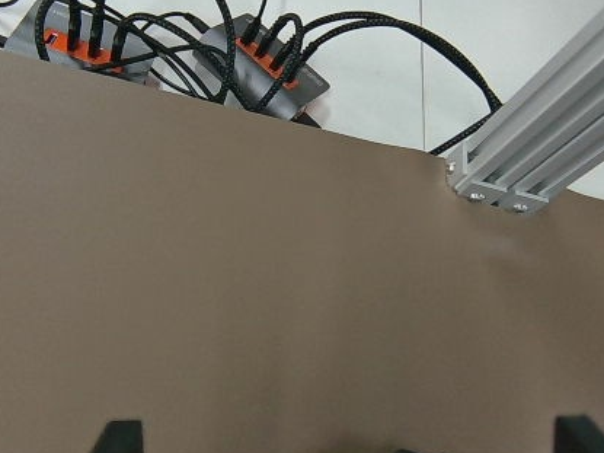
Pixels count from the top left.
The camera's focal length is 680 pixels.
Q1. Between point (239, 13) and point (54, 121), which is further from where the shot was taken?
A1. Point (239, 13).

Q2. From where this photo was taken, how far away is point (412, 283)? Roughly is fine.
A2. 42 centimeters.

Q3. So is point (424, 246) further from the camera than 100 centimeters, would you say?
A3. No.

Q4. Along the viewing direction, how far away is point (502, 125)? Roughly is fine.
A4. 41 centimeters.

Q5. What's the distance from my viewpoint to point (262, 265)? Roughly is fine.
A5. 39 centimeters.

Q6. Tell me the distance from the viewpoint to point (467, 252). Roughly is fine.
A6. 44 centimeters.

